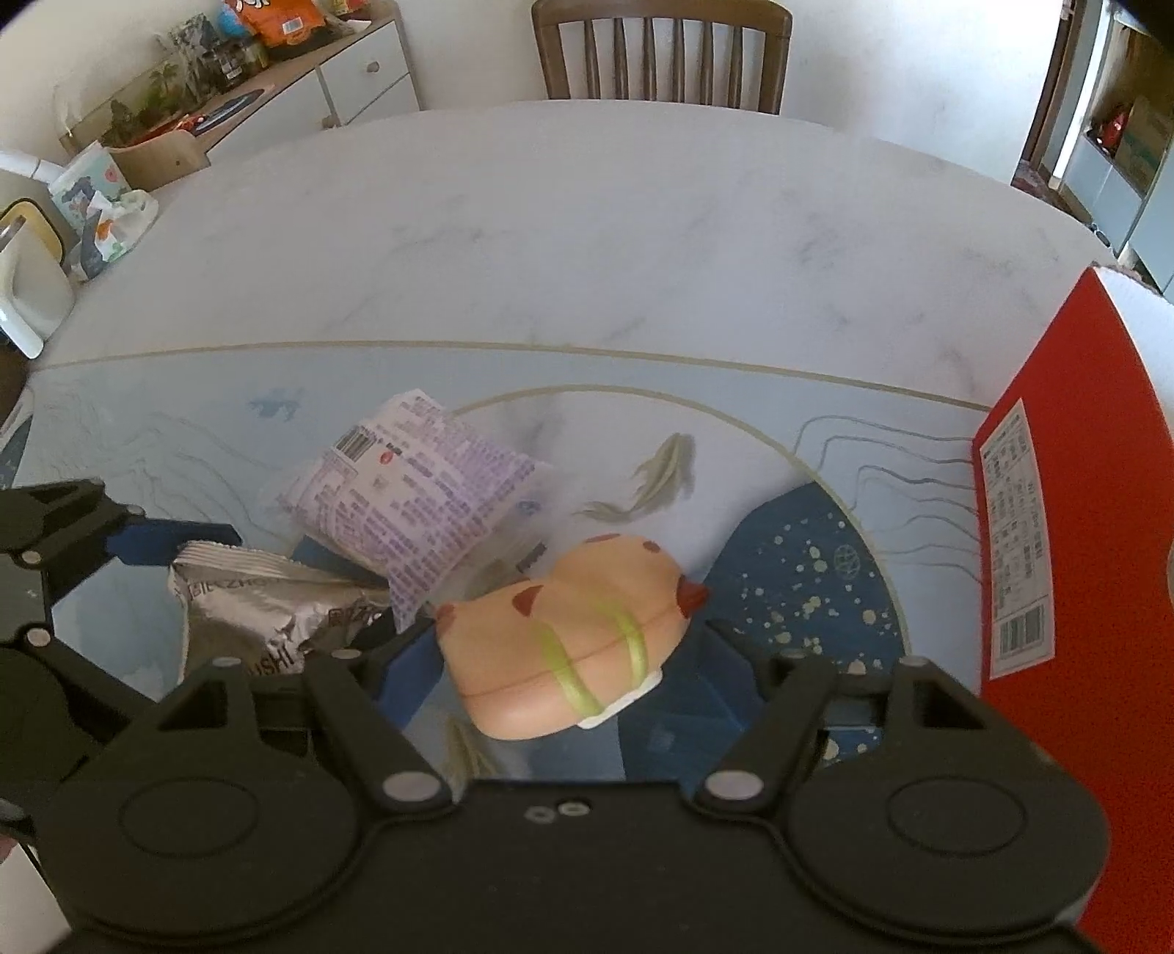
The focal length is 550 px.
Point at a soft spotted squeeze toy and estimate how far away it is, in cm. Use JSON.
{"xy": [565, 638], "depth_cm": 12.3}
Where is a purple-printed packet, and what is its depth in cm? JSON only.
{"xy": [417, 500], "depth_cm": 15.8}
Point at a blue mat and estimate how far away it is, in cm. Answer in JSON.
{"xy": [799, 587], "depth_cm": 18.0}
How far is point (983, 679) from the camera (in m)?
0.152
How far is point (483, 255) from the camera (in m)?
0.279
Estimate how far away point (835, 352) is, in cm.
22.6
